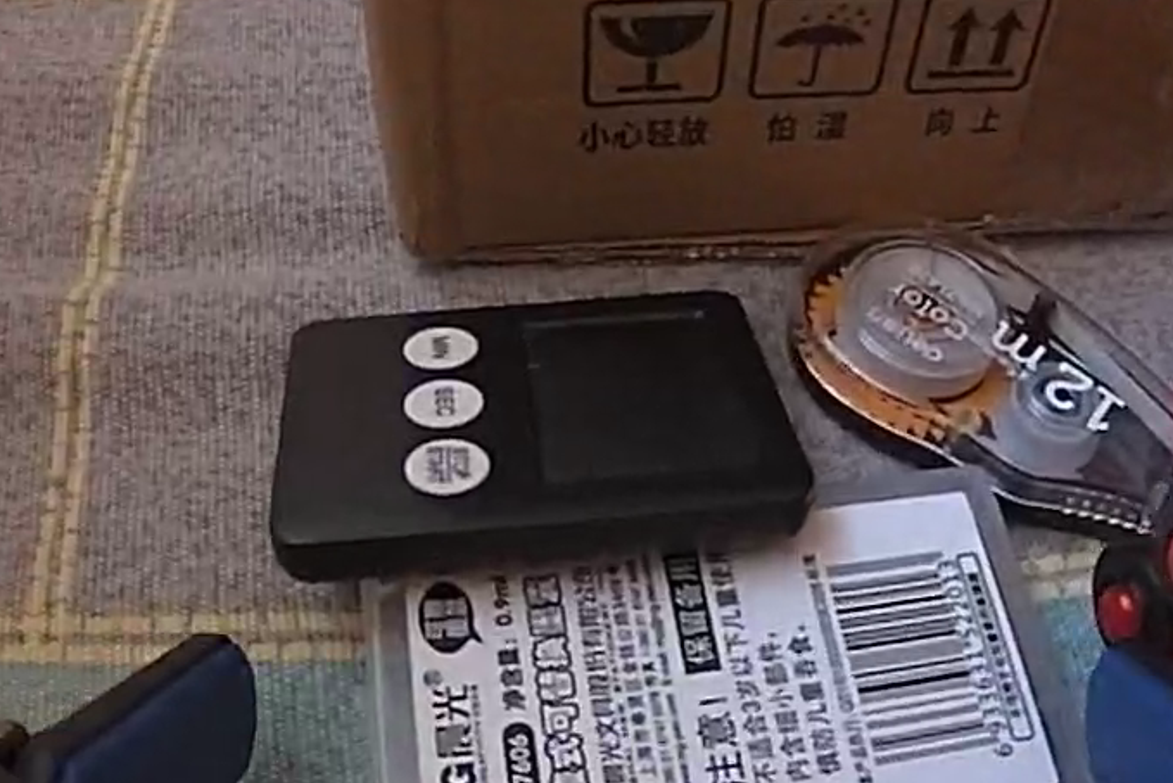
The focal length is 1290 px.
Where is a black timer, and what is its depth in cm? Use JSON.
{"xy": [541, 429], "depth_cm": 17.2}
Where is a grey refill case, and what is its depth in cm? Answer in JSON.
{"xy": [736, 719], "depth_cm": 15.2}
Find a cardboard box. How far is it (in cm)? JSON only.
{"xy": [1032, 83], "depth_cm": 19.1}
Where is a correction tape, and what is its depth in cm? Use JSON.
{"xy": [961, 374], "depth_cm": 18.8}
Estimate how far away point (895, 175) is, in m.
0.20
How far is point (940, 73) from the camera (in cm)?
18.7
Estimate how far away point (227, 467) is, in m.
0.18
